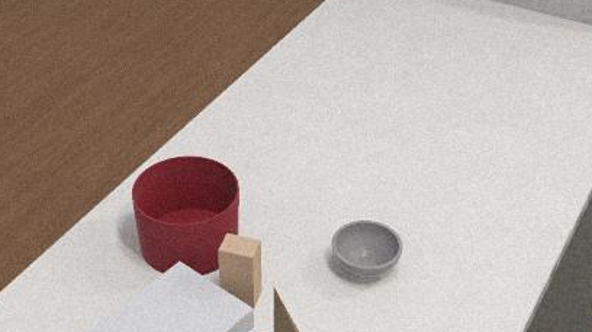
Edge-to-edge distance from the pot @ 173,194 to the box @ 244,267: 2.6 cm
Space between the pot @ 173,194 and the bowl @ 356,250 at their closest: 12.2 cm
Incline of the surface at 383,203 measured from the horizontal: 0°
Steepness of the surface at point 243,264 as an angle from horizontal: 90°
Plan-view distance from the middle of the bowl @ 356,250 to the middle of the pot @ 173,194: 23.1 cm
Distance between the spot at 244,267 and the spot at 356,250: 17.6 cm
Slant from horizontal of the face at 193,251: 88°
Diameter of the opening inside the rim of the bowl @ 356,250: 7.9 cm
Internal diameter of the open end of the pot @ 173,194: 13.1 cm
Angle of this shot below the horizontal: 39°
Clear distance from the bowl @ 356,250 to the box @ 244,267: 9.4 cm
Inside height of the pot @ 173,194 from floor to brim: 8.7 cm
